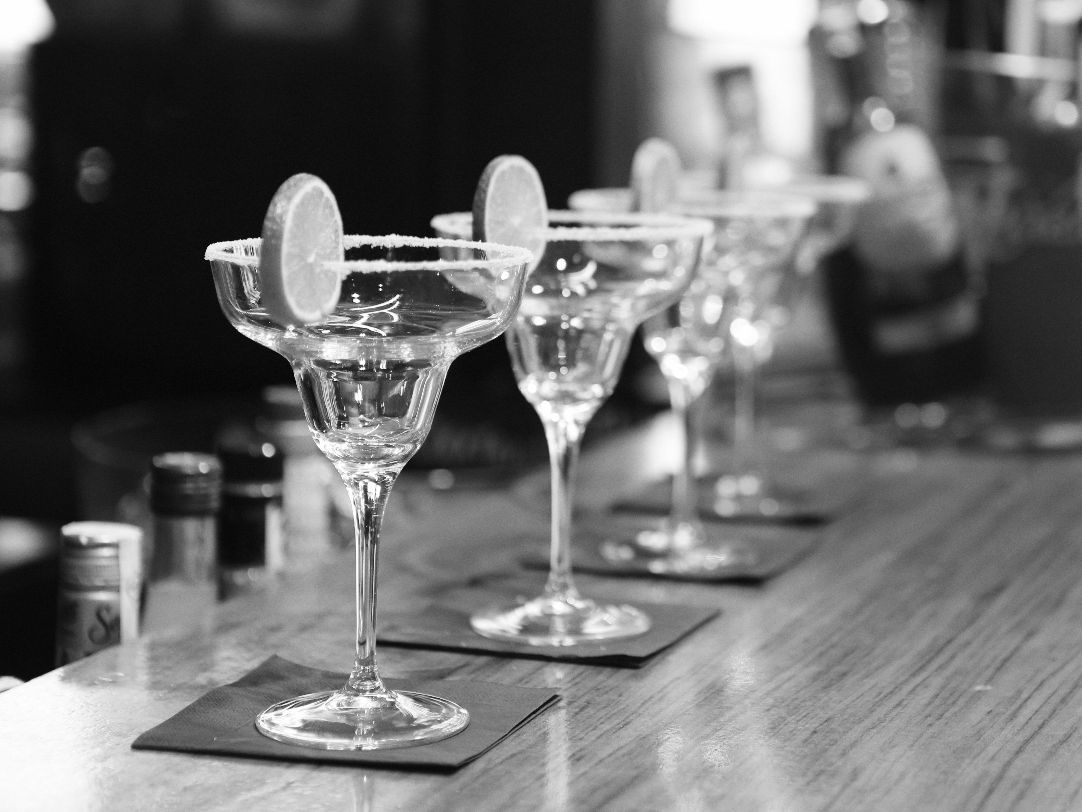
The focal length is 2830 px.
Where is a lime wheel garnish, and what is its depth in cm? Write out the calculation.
Location: (301, 251)
Edges: (297, 325), (307, 172)
Apparent size = √((307 − 297)² + (325 − 172)²) = 153 px
True size ≈ 4.8 cm
Depth = focal length × true size / apparent size = 2830 × 4.8 / 153 = 88.8 cm
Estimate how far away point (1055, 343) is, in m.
1.663
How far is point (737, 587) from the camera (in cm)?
123.1
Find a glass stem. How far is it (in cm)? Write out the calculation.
Location: (367, 574)
Edges: (364, 694), (370, 473)
Apparent size = √((370 − 364)² + (694 − 473)²) = 221 px
True size ≈ 7.6 cm
Depth = focal length × true size / apparent size = 2830 × 7.6 / 221 = 97.3 cm
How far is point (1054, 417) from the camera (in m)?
1.676
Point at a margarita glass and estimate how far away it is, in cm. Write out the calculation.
Location: (373, 430)
Edges: (355, 749), (390, 235)
Apparent size = √((390 − 355)² + (749 − 235)²) = 515 px
True size ≈ 17.2 cm
Depth = focal length × true size / apparent size = 2830 × 17.2 / 515 = 94.5 cm
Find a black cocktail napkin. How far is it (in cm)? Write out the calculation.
Location: (289, 678)
Edges: (131, 745), (557, 699)
Apparent size = √((557 − 131)² + (745 − 699)²) = 428 px
True size ≈ 14.7 cm
Depth = focal length × true size / apparent size = 2830 × 14.7 / 428 = 97.2 cm
